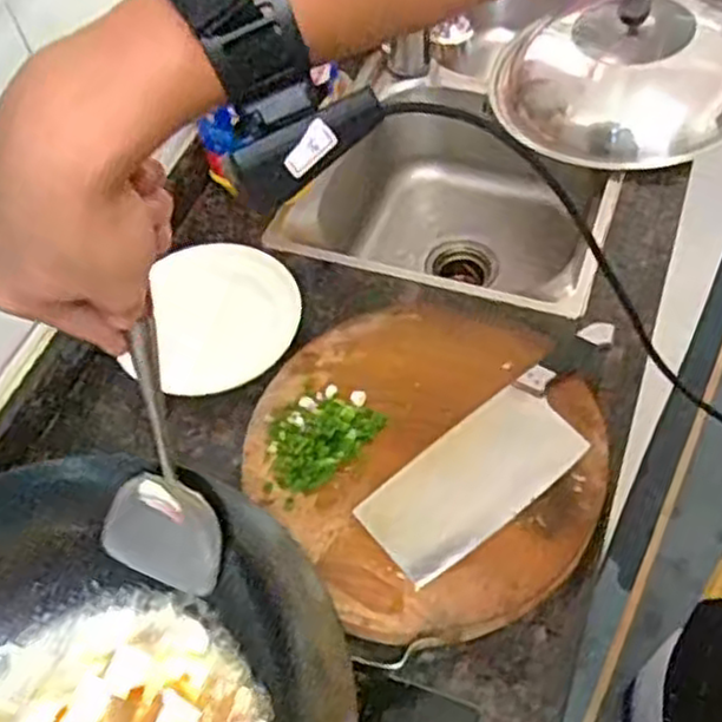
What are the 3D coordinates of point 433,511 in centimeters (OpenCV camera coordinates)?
(6.7, 13.8, 76.3)

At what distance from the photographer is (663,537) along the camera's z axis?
156.9 centimetres

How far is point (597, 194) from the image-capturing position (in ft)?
3.460

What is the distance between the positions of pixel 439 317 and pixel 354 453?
0.199 metres

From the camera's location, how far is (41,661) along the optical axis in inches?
25.76

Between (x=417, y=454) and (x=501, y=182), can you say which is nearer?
(x=417, y=454)

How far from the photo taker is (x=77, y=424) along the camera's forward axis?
0.882m

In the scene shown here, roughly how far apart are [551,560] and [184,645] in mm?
314

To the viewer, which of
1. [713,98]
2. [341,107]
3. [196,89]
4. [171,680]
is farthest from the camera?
[713,98]

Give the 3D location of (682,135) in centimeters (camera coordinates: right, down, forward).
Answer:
(42.2, -29.6, 107.7)

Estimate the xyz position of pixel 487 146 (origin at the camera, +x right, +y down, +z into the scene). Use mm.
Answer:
(196, -328, 1279)

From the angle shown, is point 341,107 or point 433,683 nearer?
point 341,107

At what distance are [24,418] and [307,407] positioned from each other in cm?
28.4

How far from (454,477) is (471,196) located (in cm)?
61.5

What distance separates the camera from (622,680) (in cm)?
144.5

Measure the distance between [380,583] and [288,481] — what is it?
0.130m

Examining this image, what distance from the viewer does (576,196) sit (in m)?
1.052

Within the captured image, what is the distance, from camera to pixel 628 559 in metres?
1.565

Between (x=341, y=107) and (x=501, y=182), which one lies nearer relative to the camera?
(x=341, y=107)

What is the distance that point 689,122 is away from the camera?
1.078 metres

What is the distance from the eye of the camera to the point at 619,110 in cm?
108.5

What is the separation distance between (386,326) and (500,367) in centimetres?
13.7

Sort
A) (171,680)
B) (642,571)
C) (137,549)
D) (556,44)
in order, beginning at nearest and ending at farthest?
(171,680)
(137,549)
(556,44)
(642,571)
